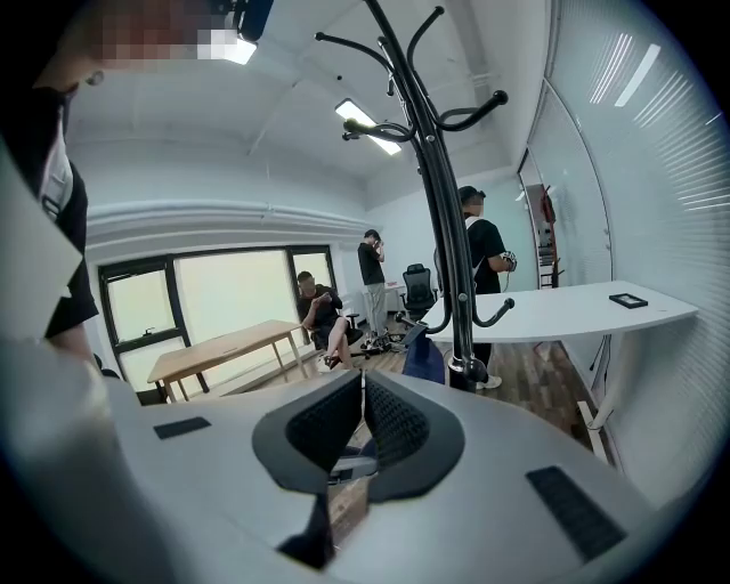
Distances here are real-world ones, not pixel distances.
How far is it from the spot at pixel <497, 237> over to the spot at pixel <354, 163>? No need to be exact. 3.2 m
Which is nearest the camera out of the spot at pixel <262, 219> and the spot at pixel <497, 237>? The spot at pixel <497, 237>
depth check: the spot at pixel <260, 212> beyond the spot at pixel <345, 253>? No
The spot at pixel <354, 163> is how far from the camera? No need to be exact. 3.1 m
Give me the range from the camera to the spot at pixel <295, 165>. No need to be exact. 2.4 m
